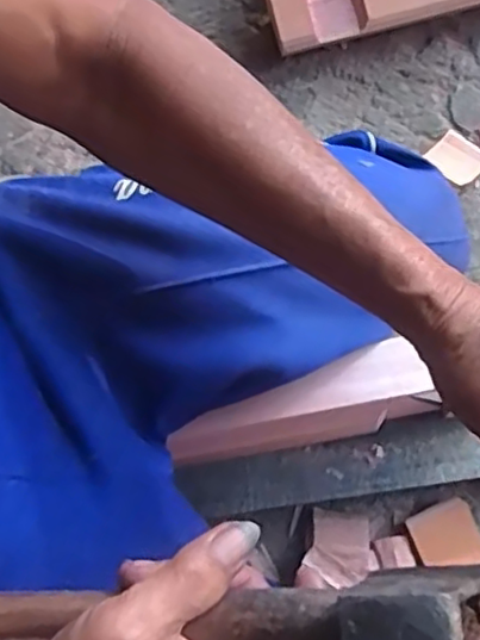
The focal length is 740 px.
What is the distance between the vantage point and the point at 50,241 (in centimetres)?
46.6

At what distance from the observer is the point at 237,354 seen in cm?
49.2

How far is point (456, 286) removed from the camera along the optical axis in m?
0.356

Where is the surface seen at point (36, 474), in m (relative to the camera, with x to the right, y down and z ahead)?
(-0.110, 0.084, 0.438)

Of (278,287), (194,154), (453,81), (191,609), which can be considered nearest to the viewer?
(191,609)

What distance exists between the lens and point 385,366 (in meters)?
0.532

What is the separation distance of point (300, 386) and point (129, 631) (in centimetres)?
25.5

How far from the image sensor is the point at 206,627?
329mm

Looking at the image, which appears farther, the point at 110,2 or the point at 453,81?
the point at 453,81

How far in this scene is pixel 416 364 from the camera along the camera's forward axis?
0.530 metres

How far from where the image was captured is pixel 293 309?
49.1 centimetres

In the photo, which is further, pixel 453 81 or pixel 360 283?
pixel 453 81

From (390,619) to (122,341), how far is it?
0.253 metres

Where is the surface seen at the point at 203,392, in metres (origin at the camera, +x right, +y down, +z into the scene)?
(-0.023, 0.046, 0.503)

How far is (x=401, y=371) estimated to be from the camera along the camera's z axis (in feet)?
1.738

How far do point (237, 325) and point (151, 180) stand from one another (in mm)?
127

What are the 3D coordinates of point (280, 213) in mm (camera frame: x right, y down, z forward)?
(21, -53, 369)

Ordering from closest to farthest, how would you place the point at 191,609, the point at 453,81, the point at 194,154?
the point at 191,609, the point at 194,154, the point at 453,81

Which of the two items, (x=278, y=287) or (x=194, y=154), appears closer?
(x=194, y=154)

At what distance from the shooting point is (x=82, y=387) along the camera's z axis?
1.547 ft

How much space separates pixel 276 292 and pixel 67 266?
0.428 feet

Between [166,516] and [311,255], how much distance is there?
204 millimetres

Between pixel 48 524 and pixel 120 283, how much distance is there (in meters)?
0.142
